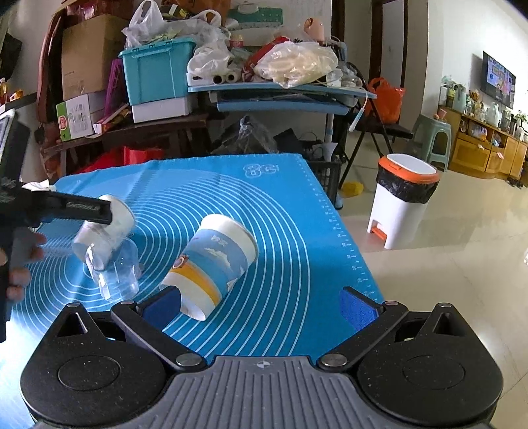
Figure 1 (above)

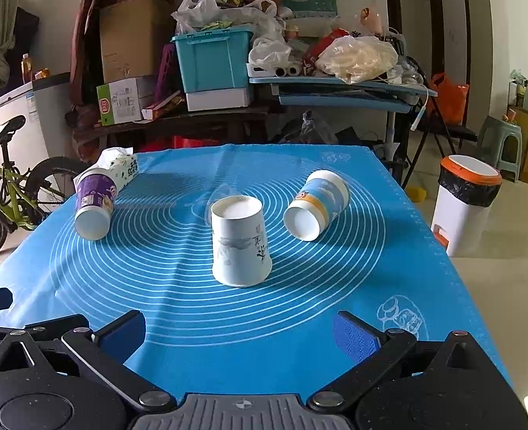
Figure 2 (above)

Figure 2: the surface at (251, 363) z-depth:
21.0 cm
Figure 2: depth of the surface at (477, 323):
22.2 cm
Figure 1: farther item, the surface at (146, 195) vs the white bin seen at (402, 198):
The white bin seen at (402, 198)
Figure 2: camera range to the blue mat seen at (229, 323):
24.6 cm
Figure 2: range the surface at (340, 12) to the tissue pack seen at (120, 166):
136.1 cm
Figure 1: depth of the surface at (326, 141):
121.6 cm
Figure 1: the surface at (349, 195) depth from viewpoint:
131.0 cm
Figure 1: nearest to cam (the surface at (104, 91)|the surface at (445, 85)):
The surface at (104, 91)
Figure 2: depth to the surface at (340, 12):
121.9 cm
